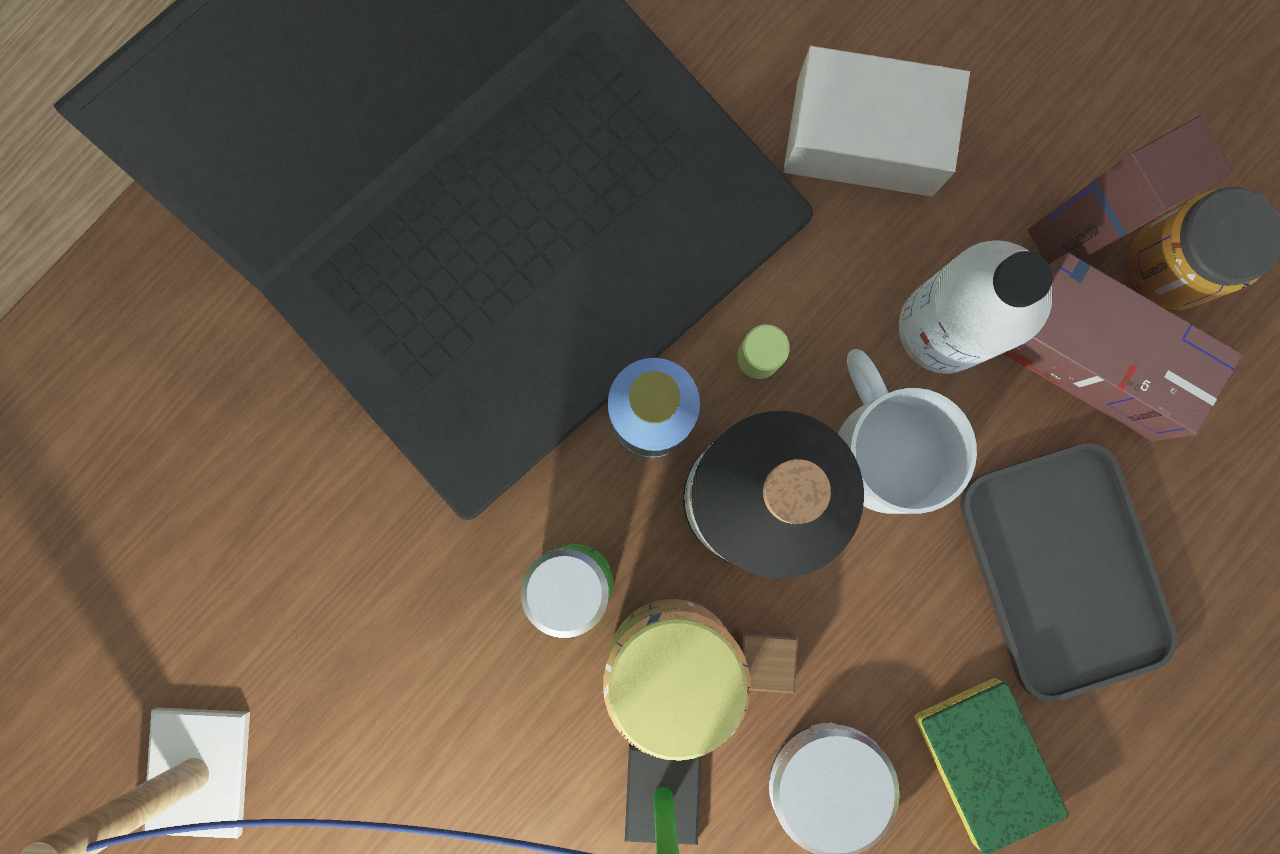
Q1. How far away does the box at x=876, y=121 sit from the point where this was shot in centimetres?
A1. That's 86.0cm.

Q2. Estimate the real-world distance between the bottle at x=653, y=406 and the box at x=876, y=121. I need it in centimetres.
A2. The distance is about 26.4cm.

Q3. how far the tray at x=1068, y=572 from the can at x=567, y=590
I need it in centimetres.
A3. Just about 36.7cm.

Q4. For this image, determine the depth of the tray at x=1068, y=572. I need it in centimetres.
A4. That's 90.6cm.

